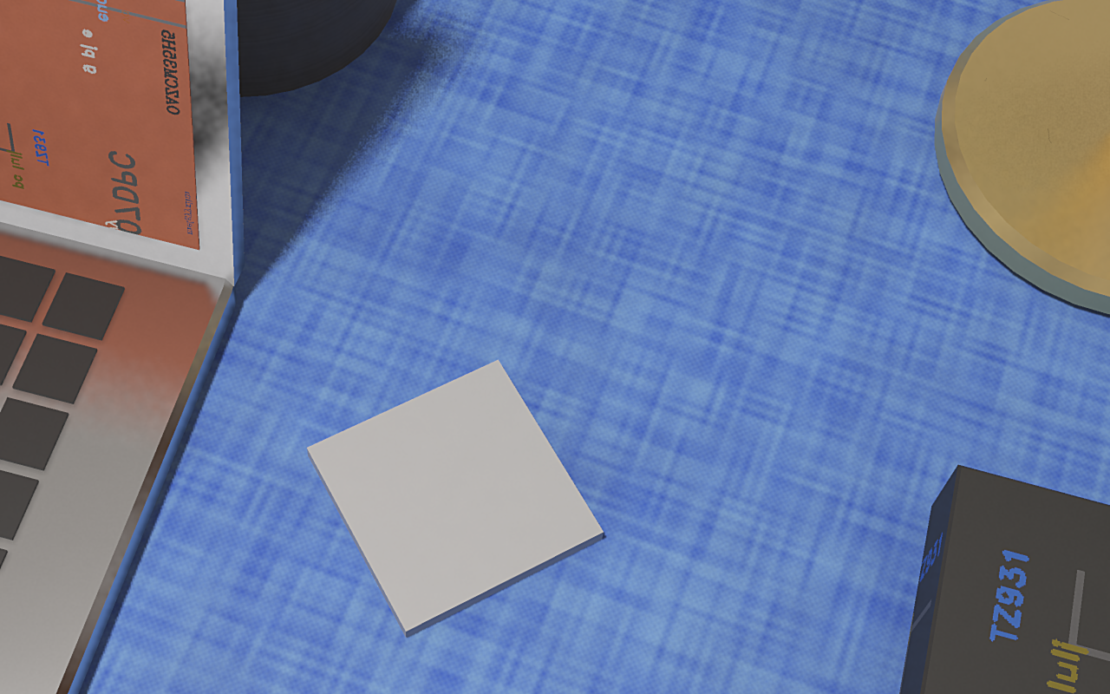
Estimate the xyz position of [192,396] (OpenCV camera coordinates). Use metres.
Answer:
(-0.092, 0.013, 0.431)

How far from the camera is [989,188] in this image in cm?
47.0

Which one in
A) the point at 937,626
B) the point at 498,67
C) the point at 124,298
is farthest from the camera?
the point at 498,67

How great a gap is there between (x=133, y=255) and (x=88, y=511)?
0.073 metres

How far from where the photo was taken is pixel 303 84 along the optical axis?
1.602ft

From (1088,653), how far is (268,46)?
267 mm

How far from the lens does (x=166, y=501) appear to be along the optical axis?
1.390ft

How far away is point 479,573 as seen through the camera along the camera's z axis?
0.415 meters

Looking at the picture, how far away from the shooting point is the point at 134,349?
431 millimetres

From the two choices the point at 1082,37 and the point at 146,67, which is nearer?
the point at 146,67

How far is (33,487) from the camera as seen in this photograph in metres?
0.409

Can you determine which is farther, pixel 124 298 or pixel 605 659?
pixel 124 298

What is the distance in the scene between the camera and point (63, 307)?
0.434 metres

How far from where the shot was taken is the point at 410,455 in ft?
1.407

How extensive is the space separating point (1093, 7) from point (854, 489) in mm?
175

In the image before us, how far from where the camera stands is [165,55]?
0.390 meters

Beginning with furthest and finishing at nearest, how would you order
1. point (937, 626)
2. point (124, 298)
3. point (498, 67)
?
point (498, 67) > point (124, 298) > point (937, 626)

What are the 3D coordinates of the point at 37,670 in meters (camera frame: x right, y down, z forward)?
(-0.119, 0.074, 0.389)

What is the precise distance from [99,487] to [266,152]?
0.376 feet

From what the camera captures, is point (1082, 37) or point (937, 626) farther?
point (1082, 37)

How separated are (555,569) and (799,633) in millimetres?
63

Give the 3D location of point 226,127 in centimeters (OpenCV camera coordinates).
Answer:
(-7.8, -5.2, 40.3)

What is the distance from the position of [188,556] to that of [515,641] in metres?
0.084
